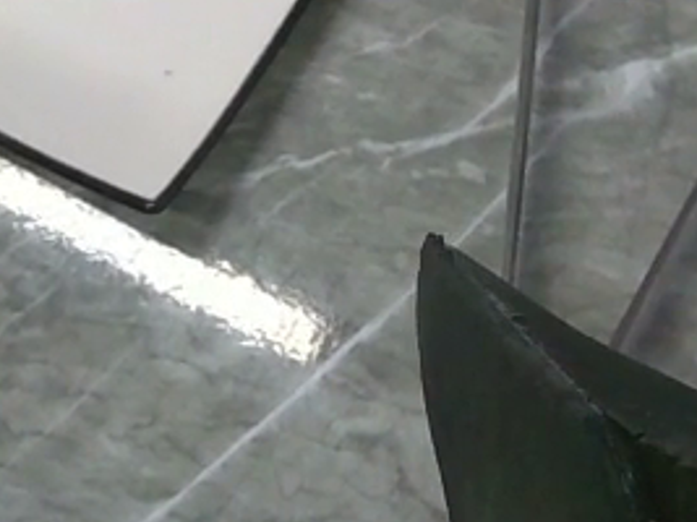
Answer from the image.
From this vantage point, how far off is pixel column 646, row 272?
1: 52.3 centimetres
2: 29.9 centimetres
-> 2
For this image, determine the depth of pixel column 6, row 238.
1: 32.0 centimetres
2: 18.4 centimetres
-> 1
what is distance of pixel column 131, row 439 to the camera
1: 52.6 centimetres
2: 30.2 centimetres
3: 17.3 centimetres
-> 2
Could you estimate how far pixel column 285, row 238 is from the camera?
1: 51.9 centimetres
2: 31.2 centimetres
3: 11.2 centimetres
4: 18.7 centimetres
-> 2
Estimate how far from the lens pixel column 134, row 1 is.
1: 32.0 centimetres
2: 54.9 centimetres
-> 1
Please report the distance between the lens and pixel column 283, row 382.
1: 66.2 centimetres
2: 20.4 centimetres
3: 44.7 centimetres
4: 30.2 centimetres
-> 4
Camera-to-pixel column 661, row 272 range?
1: 71.9 centimetres
2: 29.9 centimetres
3: 46.4 centimetres
-> 2
